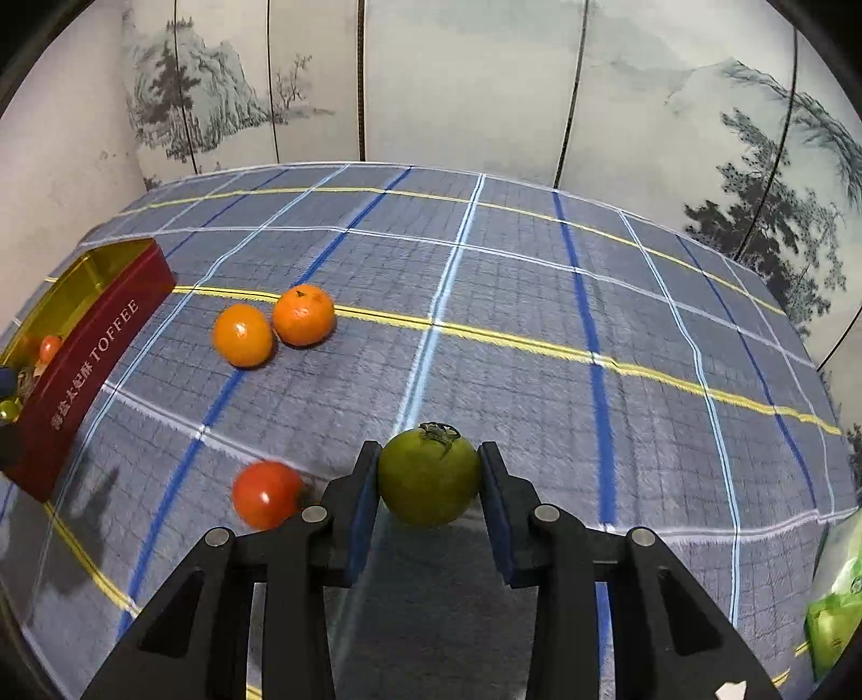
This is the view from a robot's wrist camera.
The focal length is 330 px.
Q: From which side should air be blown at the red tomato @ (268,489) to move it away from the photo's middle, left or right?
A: right
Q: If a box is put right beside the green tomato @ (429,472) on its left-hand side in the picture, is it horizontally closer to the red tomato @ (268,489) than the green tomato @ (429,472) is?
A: yes
